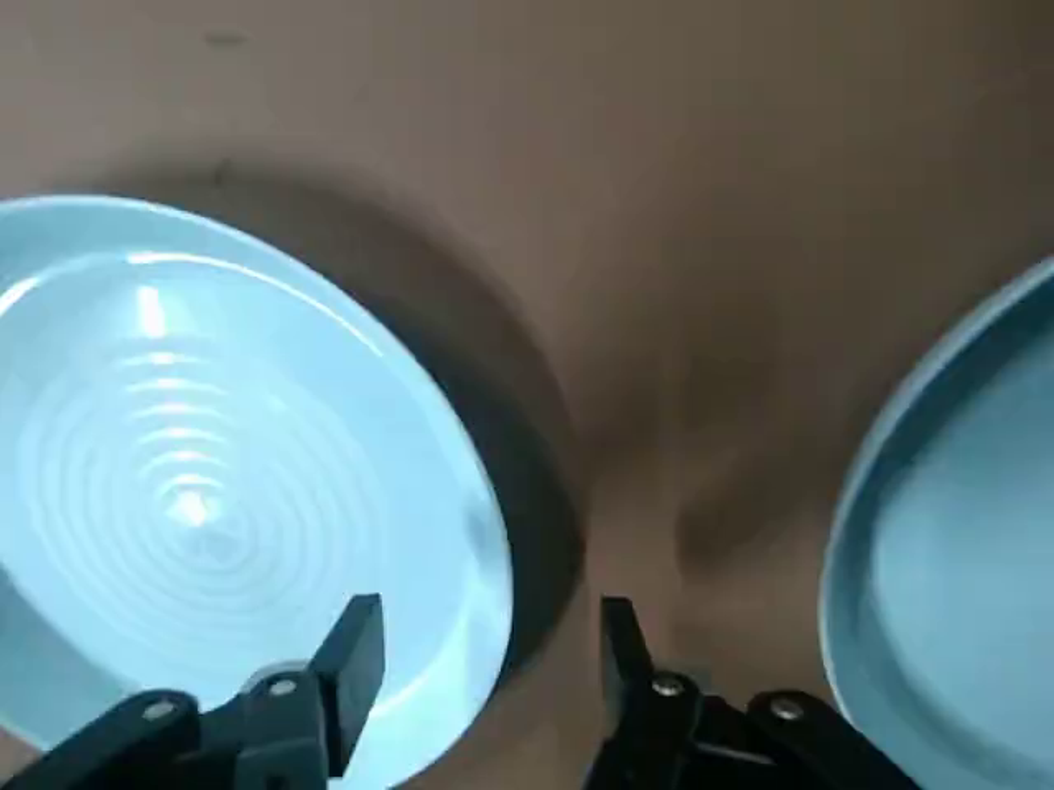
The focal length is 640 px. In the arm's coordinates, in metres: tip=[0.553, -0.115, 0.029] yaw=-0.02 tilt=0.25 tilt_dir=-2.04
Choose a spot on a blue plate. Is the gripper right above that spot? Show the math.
Blue plate: pixel (196, 496)
Where the gripper would land: (502, 587)
Gap right in the image ~ -0.089 m
Gap up in the image ~ 0.017 m
Image right, in the arm's axes = (cos(yaw), sin(yaw)) = (cos(-0.02), sin(-0.02)) = (1.000, -0.020)
Image up, in the arm's axes = (-sin(yaw), cos(yaw)) = (0.020, 1.000)
Move = gap right * image right + gap up * image up = -0.089 * (1.000, -0.020) + 0.017 * (0.020, 1.000) = (-0.089, 0.019) m
New position = tip + move = (0.553, -0.115) + (-0.089, 0.019) = (0.464, -0.096) m
Distance to move = sqrt((-0.089)**2 + 0.019**2) = 0.091 m
Lined up (within 0.02 m)? 0.091 >= 0.02, so no
